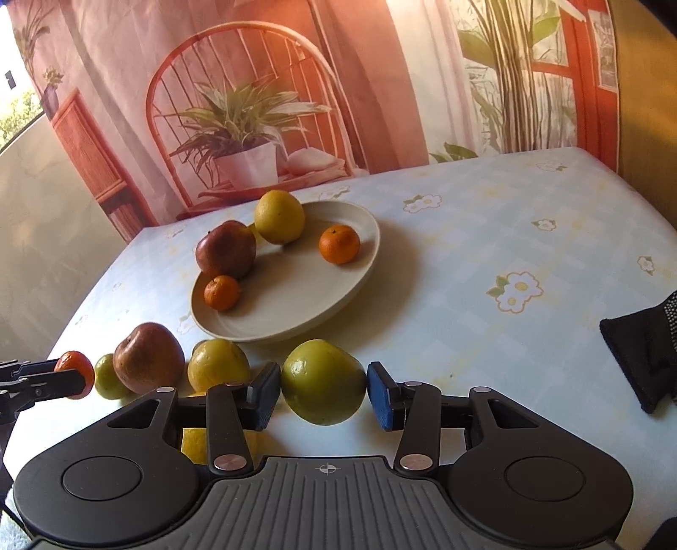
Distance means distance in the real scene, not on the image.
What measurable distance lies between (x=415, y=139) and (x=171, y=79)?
461 millimetres

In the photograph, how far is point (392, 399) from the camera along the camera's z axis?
0.098m

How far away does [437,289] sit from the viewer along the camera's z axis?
23.9cm

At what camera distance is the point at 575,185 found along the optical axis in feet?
0.879

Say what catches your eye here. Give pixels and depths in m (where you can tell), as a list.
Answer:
- white plate [338, 296]
- green fruit [324, 380]: 0.131 m

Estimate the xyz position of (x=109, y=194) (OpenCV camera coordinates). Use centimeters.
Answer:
(-56.9, -27.0, 66.9)

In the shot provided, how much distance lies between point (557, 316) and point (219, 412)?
219mm

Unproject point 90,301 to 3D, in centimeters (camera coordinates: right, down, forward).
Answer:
(-43.4, 1.0, 47.3)

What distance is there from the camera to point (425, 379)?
0.622 feet

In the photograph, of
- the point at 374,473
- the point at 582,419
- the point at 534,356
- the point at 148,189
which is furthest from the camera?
the point at 148,189

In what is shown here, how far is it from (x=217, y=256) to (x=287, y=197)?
0.323 ft

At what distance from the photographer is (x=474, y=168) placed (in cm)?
35.6

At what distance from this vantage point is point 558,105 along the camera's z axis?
336 millimetres

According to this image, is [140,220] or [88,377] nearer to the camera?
[88,377]

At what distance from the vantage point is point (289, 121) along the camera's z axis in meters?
0.480

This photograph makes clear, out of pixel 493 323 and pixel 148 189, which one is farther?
pixel 148 189

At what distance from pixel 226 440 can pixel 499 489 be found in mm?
59

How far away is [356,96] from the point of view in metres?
0.433
